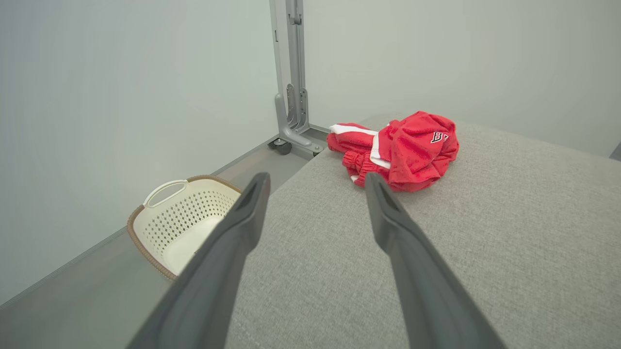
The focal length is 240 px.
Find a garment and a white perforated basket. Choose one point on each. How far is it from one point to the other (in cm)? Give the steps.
Garment: pixel (408, 151), depth ~ 26.7 cm
White perforated basket: pixel (171, 224), depth ~ 64.1 cm
Offset in the image plane ~ 52.1 cm
Depth offset = 64.1 - 26.7 = 37.4 cm
Total distance = sqrt(offset in the image plane**2 + depth offset**2) = sqrt(52.1**2 + 37.4**2) = 64.1 cm
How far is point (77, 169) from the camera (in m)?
0.49
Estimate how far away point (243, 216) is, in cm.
7.8
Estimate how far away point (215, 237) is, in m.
0.07
